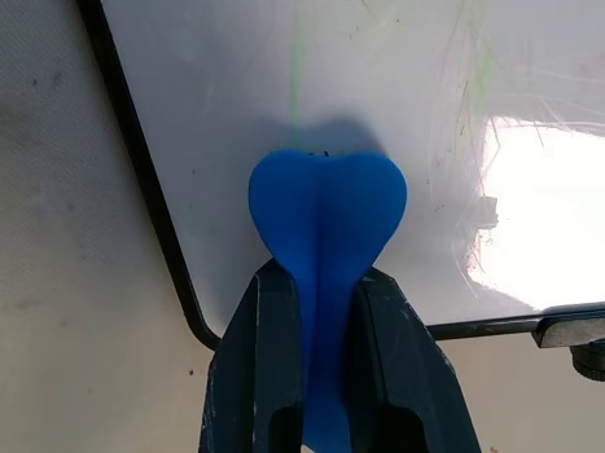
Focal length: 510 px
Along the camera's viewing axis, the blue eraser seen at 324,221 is 4.2 in out.
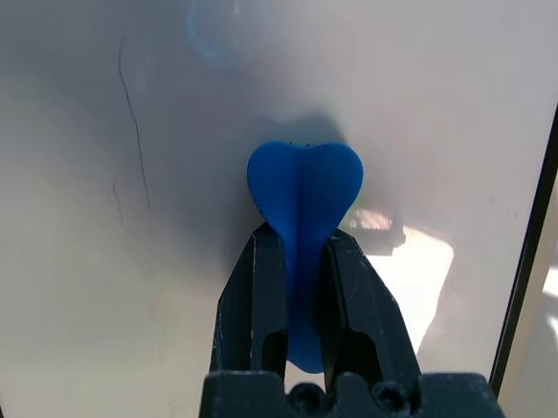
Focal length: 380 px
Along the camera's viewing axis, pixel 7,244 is 5.2 in out.
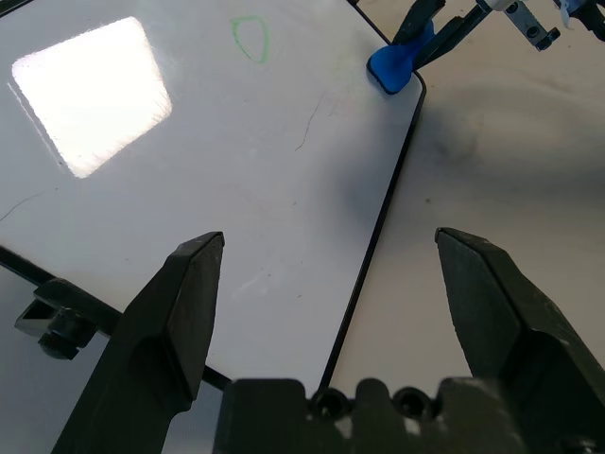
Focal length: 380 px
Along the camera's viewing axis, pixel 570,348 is 2.9 in out.
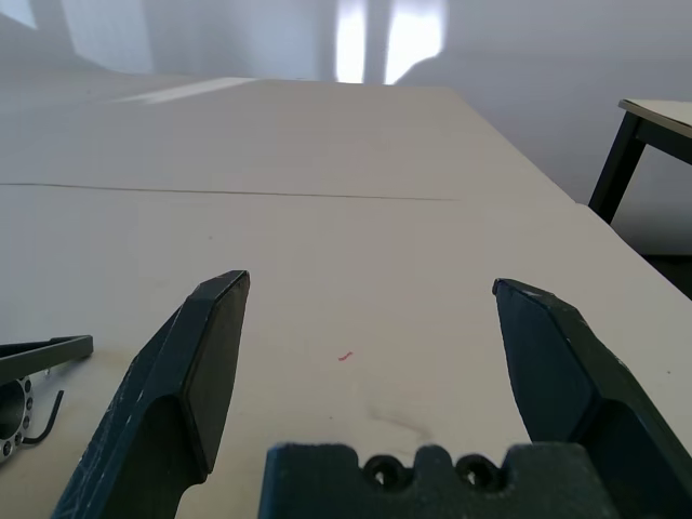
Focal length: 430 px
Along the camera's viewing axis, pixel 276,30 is 30.7 in out.
